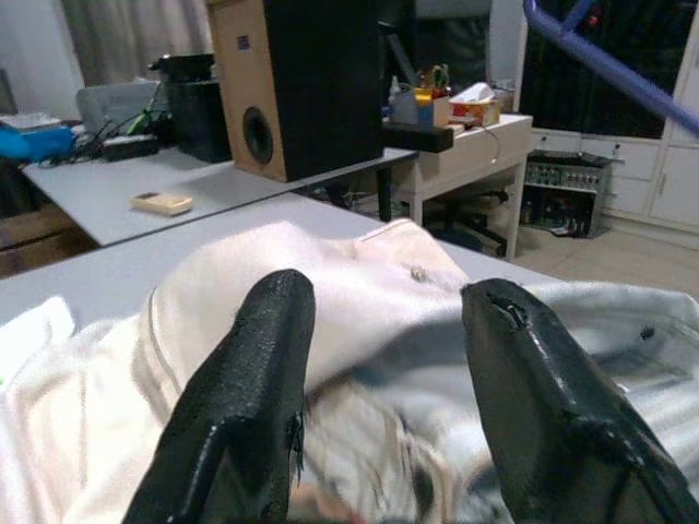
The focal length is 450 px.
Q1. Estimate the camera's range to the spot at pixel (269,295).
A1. Roughly 0.084 metres.

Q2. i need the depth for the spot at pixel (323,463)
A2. Roughly 0.234 metres.

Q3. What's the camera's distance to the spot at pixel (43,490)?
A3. Roughly 0.231 metres.

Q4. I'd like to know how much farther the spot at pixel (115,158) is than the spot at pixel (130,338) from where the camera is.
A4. Roughly 0.864 metres.

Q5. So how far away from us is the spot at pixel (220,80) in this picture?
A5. Roughly 0.972 metres.

